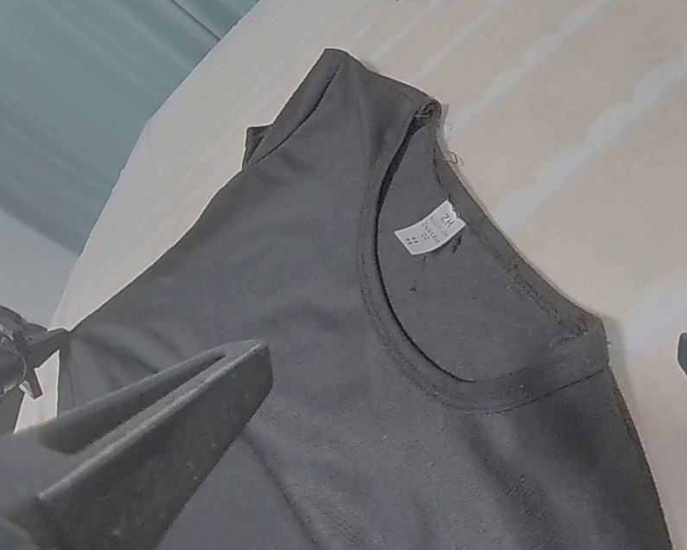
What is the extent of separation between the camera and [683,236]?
0.125 m

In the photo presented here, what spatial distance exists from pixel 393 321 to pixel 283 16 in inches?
30.68

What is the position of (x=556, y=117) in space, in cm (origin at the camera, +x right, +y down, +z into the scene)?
(10.0, -7.1, 18.6)

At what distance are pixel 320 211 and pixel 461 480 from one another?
0.633ft

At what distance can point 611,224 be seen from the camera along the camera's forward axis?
0.149 m

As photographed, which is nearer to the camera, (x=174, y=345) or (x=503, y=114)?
(x=503, y=114)

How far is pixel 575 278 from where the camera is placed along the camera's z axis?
0.155 meters

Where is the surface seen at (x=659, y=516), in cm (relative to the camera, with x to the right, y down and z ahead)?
(8.1, 7.5, 10.6)

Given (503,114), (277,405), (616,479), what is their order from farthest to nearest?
(277,405), (503,114), (616,479)

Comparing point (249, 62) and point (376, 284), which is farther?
point (249, 62)

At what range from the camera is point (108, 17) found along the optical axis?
149.7 cm

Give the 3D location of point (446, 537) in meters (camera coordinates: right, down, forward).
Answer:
(0.031, 0.094, 0.155)

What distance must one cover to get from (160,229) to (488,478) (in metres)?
0.596

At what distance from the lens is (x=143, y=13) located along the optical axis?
1.486 metres

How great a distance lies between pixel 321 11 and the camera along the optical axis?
0.585m

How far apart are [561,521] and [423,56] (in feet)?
0.971

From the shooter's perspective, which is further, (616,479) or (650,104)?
(650,104)

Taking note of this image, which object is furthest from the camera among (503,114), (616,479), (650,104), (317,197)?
(317,197)

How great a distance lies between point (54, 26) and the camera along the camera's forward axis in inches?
59.70

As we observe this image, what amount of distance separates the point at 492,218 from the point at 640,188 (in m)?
0.070

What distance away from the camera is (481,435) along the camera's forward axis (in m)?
0.159

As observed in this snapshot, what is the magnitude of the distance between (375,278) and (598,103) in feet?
0.452

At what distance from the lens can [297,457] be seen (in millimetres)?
230
